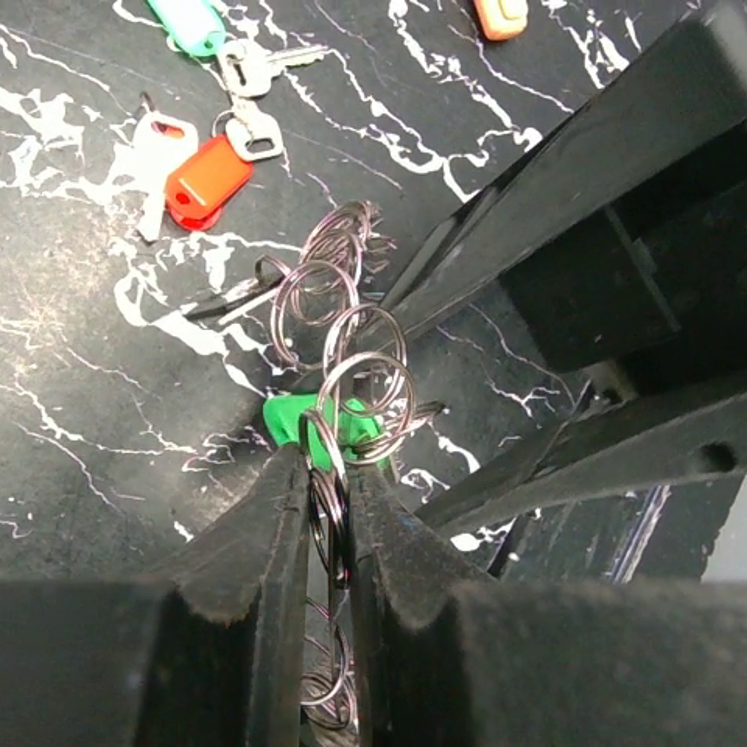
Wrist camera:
Q1. From the camera, which is not to the left of the other, the green key at x=357, y=428 or the red-headed key at x=215, y=171?
A1. the green key

Q2. Panning which way, right or left, would carry the red-headed key at x=215, y=171 out of view before it ever reaches the centre?
A2. right

Q3. A list sorted from nearest to farthest from the camera puts the red-headed key at x=215, y=171 before the green key at x=357, y=428. Is that order wrong or correct?
A3. wrong

